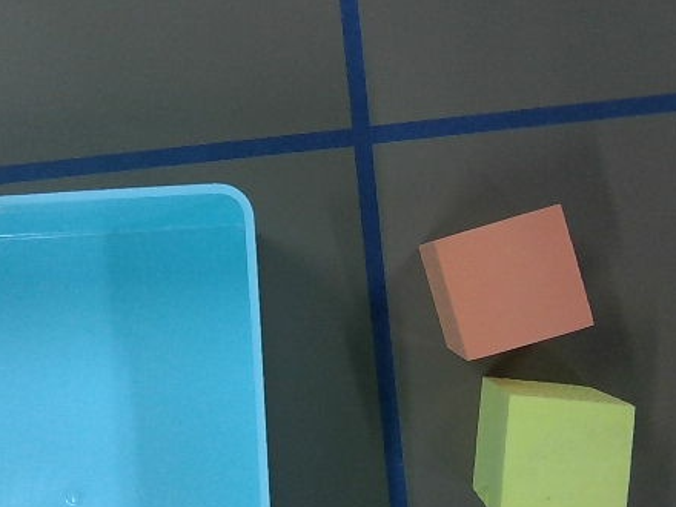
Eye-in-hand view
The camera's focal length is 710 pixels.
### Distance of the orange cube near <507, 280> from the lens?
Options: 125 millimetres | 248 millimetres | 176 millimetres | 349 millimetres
349 millimetres

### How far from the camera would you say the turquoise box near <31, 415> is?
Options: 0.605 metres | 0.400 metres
0.400 metres

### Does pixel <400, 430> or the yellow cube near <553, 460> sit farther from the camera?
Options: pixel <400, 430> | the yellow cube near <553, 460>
pixel <400, 430>

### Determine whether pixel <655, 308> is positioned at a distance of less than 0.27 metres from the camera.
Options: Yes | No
No

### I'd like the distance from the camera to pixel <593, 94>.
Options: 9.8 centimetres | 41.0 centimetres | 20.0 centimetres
41.0 centimetres

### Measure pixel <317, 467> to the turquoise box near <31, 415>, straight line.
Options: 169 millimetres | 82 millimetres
169 millimetres

